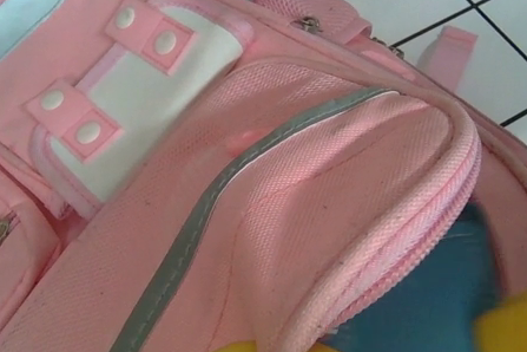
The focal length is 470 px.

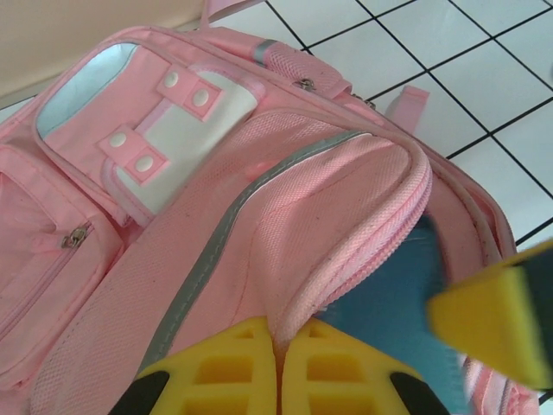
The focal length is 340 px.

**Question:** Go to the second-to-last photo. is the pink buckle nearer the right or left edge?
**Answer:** left

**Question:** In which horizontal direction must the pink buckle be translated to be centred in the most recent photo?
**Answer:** right

